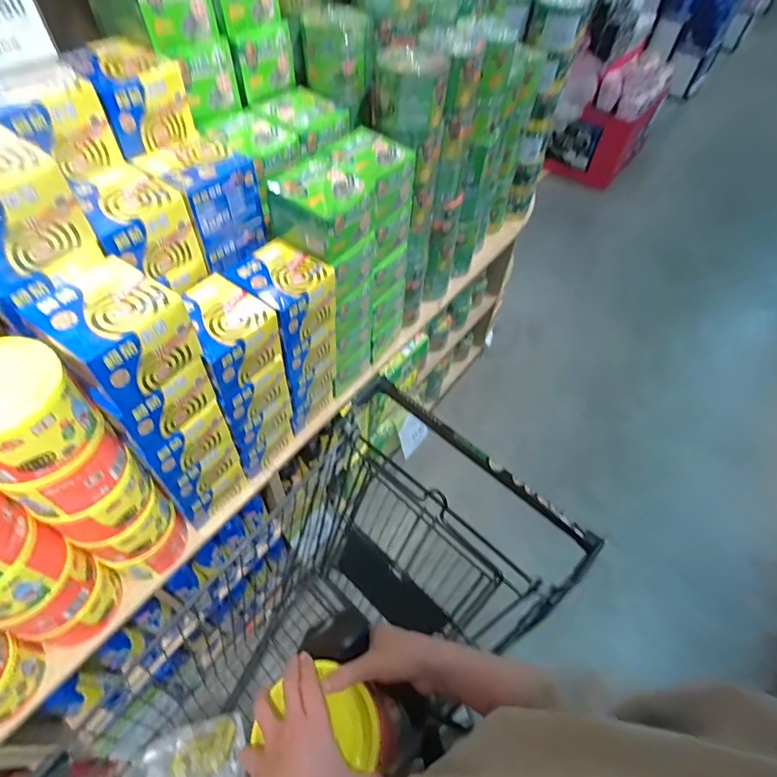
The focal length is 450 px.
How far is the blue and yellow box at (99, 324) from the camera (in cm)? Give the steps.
Edges: (56, 275), (168, 382)
Real size ≈ 20.2 cm
Size in pixels = √((168 - 56)² + (382 - 275)²) = 155 px
Depth = focal length · real size / size in pixels = 450 · 20.2 / 155 = 58.6 cm
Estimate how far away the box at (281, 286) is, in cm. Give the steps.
Edges: (251, 255), (335, 344)
Real size ≈ 22.2 cm
Size in pixels = √((335 - 251)² + (344 - 255)²) = 122 px
Depth = focal length · real size / size in pixels = 450 · 22.2 / 122 = 81.9 cm
